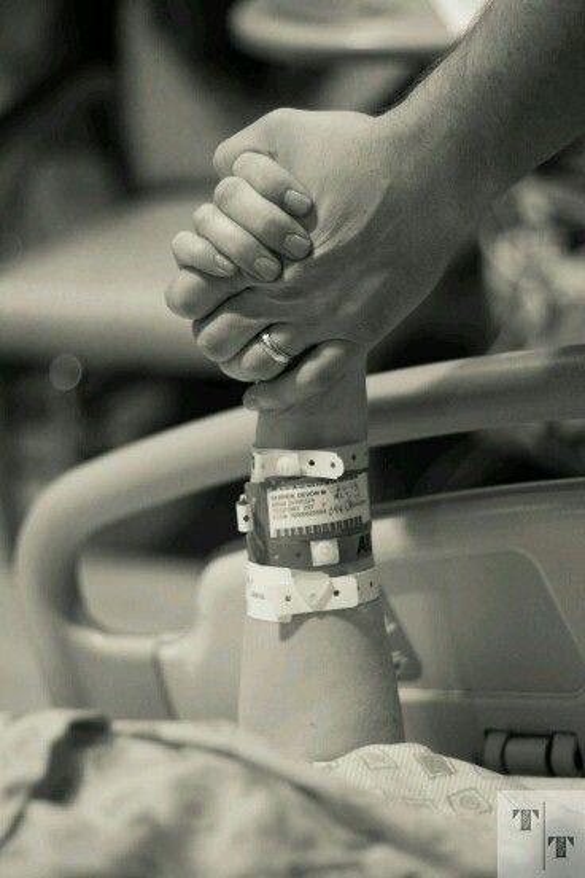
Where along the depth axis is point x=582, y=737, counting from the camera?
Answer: 1108 millimeters.
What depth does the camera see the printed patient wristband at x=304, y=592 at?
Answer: 1056 millimeters.
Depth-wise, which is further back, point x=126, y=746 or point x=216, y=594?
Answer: Point x=216, y=594.
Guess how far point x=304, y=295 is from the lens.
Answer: 1037 millimeters.
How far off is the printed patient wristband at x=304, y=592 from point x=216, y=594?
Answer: 120 millimeters.
